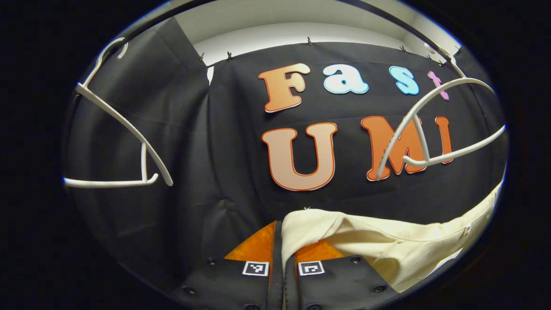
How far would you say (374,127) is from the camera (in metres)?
0.506

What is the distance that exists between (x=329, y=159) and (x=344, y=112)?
23.2cm

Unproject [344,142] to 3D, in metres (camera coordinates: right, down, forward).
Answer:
(0.270, -0.054, 0.540)

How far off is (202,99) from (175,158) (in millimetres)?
410

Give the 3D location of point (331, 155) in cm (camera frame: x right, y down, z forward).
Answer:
(21.8, 0.5, 54.9)

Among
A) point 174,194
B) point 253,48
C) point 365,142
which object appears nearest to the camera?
point 174,194

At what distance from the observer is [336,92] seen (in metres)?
0.569

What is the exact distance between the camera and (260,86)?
669 mm

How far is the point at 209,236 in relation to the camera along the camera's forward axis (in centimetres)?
48.2

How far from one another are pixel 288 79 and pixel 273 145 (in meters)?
0.377

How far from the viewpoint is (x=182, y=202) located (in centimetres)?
45.3

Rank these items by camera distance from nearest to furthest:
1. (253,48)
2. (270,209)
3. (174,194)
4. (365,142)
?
(174,194) → (365,142) → (270,209) → (253,48)

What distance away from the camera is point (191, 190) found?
0.505 metres

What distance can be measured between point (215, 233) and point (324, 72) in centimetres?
97.5

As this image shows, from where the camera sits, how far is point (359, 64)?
557mm

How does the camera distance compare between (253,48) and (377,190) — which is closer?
(377,190)

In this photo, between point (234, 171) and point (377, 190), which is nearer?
point (377, 190)

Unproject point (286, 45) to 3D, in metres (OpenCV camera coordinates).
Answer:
(0.055, -0.789, 0.697)

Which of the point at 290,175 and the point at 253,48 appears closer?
the point at 290,175

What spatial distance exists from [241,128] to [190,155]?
275mm

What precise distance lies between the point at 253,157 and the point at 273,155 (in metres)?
0.100

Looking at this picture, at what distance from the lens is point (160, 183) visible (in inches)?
15.03

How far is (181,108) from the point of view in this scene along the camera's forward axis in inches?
20.75
